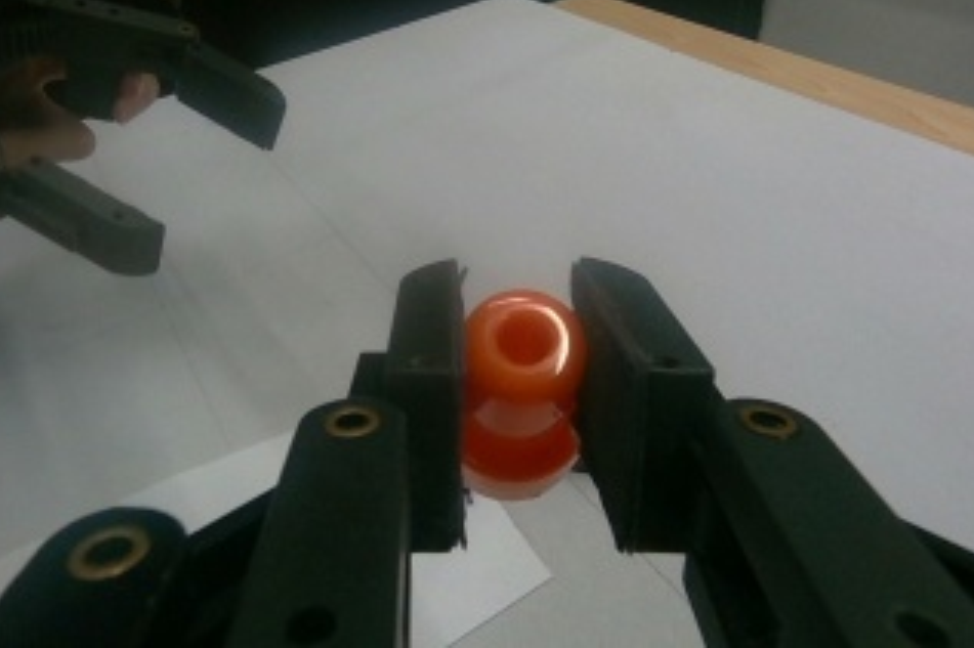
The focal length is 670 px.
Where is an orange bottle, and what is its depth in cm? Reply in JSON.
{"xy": [526, 348], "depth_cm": 9.4}
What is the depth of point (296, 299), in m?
0.311
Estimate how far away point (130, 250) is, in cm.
18.2
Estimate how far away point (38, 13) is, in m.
0.210
